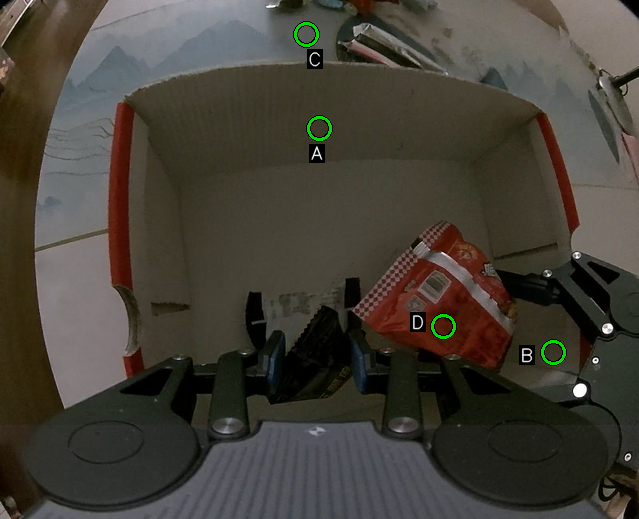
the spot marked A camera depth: 181mm
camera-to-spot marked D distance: 162mm
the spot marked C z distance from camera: 238mm
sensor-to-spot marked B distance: 184mm
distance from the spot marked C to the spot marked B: 375mm
